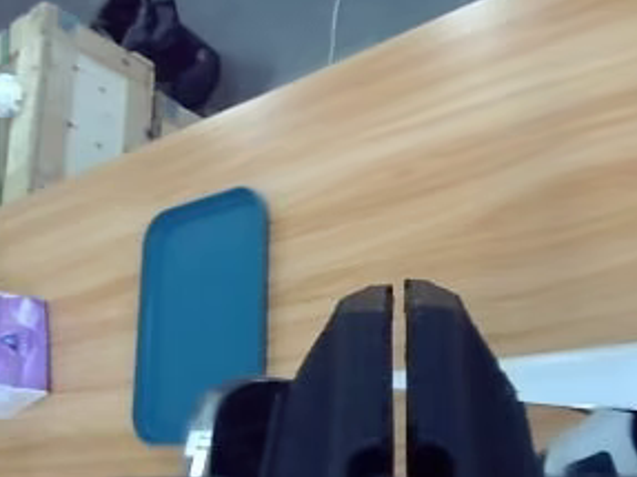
Query: Is the surface at column 169, row 238 further back in the scene than the surface at column 307, row 180? Answer in JSON.
Result: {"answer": true}
Query: which one is more distant the tray at pixel column 198, row 307 or the surface at column 21, row 333
Answer in JSON.
Result: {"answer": "surface at column 21, row 333"}
Query: I wonder if the surface at column 362, row 114 is further away from the camera than the surface at column 169, row 309. Answer in JSON.
Result: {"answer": false}
